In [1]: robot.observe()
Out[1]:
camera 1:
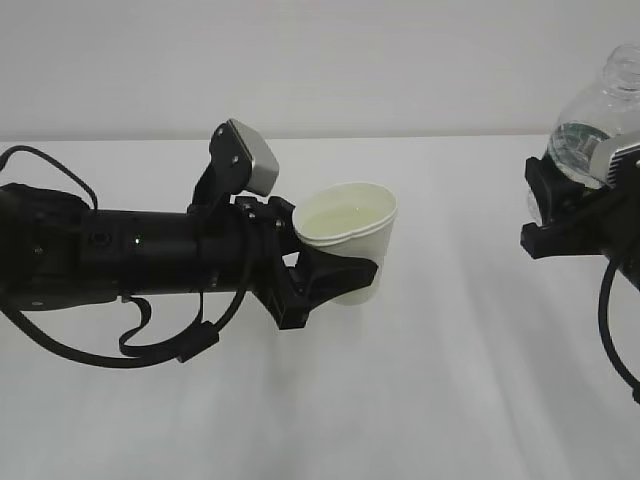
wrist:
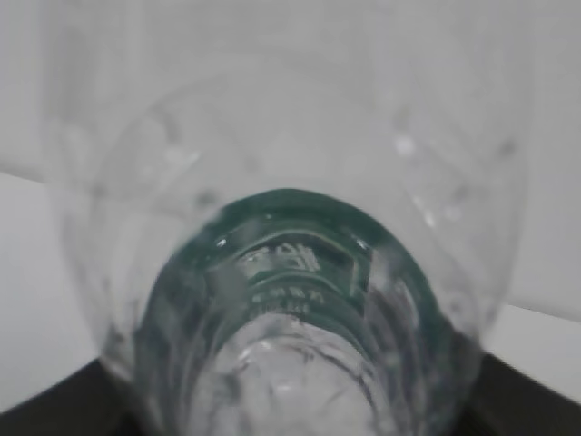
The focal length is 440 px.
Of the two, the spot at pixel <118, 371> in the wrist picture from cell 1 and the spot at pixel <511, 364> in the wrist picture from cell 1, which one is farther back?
The spot at pixel <511, 364> in the wrist picture from cell 1.
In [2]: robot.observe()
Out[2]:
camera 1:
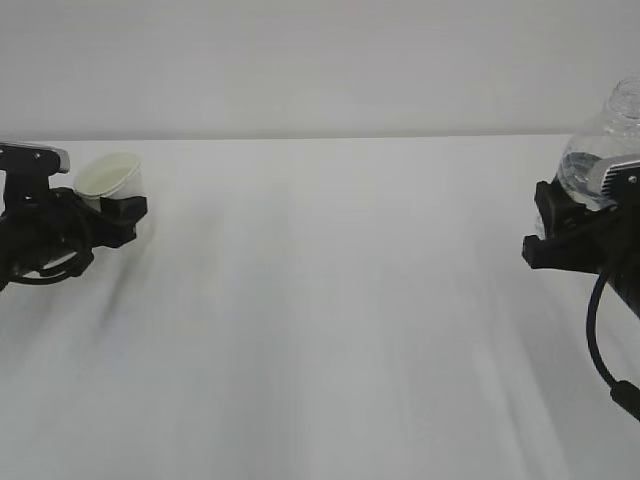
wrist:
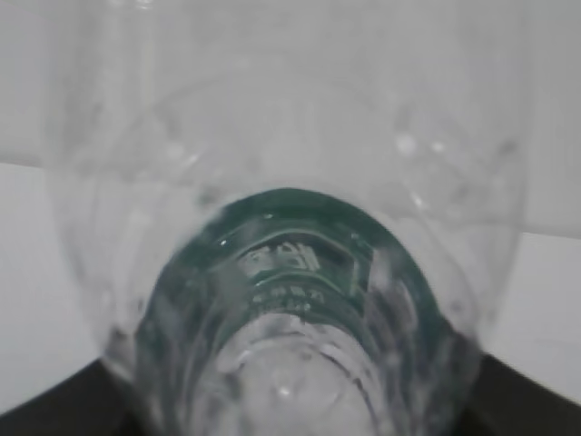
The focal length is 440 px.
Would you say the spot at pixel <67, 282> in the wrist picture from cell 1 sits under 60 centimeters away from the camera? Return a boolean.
True
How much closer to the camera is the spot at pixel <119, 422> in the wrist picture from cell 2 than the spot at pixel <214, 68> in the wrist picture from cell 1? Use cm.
30.0 centimeters.
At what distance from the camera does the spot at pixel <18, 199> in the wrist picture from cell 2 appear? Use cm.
43.9 centimeters.
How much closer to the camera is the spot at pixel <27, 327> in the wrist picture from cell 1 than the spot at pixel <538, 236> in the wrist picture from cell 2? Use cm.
14.5 centimeters.
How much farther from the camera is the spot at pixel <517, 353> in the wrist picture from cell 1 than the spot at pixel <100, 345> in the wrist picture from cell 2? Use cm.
12.6 centimeters.
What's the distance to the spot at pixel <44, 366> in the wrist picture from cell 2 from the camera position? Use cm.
28.0 centimeters.
